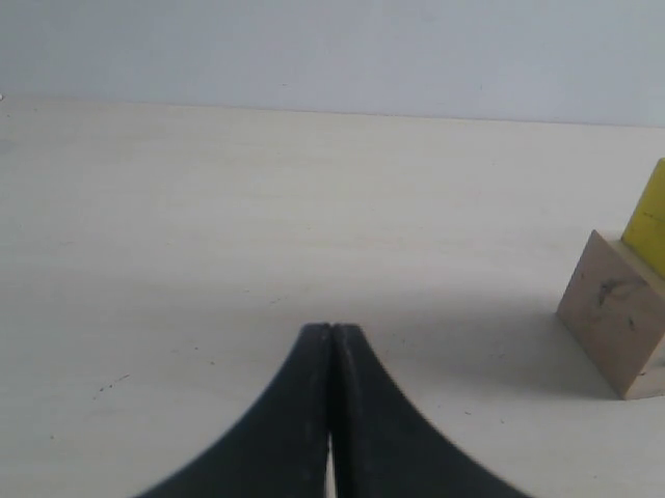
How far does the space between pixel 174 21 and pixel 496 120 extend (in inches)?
16.58

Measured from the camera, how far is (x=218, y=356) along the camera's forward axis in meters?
0.331

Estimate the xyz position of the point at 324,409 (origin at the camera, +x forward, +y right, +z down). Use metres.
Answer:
(0.088, -0.001, 0.031)

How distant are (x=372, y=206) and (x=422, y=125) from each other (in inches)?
8.38

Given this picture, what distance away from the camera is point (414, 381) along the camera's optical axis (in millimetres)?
325

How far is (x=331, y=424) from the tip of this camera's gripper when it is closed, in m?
0.019

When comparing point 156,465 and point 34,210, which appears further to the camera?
point 34,210

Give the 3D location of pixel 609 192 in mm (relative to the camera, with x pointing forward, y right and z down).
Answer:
(543, 293, -35)

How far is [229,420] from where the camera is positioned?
294mm

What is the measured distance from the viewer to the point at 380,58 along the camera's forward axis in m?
0.632

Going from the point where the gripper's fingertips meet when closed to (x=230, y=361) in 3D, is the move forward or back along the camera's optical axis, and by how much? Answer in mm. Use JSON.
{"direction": "forward", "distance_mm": 209}

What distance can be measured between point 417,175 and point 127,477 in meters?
0.388

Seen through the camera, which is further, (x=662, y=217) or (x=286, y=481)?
(x=662, y=217)

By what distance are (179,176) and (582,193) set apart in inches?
16.31

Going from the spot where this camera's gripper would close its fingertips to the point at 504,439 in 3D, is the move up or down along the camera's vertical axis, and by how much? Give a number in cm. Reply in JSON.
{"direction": "down", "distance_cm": 9.1}

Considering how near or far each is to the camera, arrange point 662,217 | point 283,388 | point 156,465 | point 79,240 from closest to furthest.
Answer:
point 283,388 < point 156,465 < point 662,217 < point 79,240

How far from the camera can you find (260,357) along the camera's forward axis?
0.332 m

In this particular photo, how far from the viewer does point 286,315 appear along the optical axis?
36.4cm

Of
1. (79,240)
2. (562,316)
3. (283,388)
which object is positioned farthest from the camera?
(79,240)

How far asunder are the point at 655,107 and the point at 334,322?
0.576 metres

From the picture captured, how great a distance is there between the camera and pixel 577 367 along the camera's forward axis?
1.126ft

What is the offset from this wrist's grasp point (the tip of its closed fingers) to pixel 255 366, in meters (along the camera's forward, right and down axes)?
(0.206, -0.050, 0.058)

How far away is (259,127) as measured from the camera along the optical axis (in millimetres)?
616

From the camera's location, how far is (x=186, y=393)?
1.007 feet

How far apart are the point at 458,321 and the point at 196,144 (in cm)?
35.0

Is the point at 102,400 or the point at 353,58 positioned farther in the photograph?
the point at 353,58

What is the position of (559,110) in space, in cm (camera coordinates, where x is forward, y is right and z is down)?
(67.9, 30.1, -15.2)
